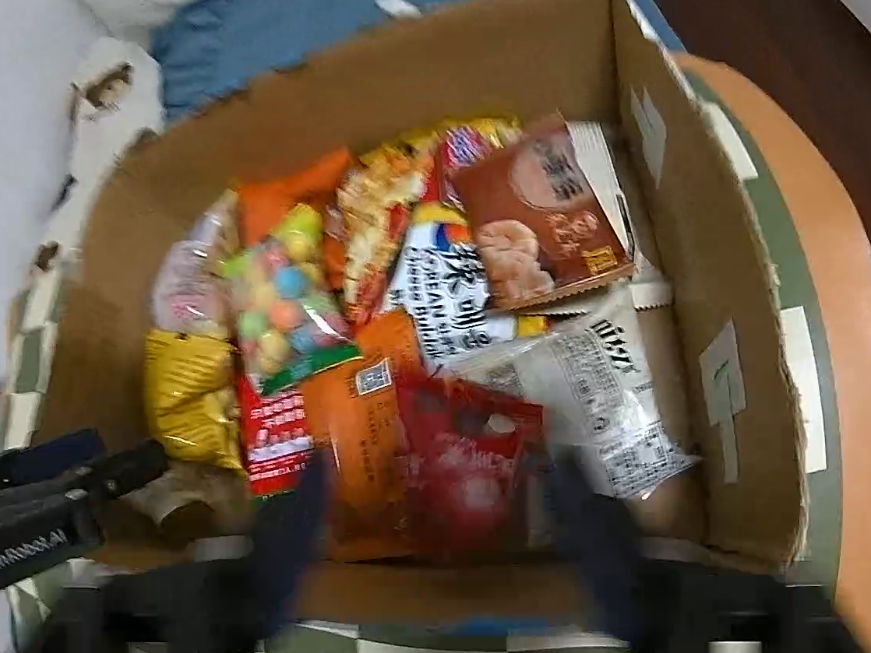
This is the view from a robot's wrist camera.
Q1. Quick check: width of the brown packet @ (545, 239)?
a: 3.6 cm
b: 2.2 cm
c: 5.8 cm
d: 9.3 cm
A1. c: 5.8 cm

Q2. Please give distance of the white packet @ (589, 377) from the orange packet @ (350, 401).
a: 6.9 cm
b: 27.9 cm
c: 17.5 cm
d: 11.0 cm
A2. d: 11.0 cm

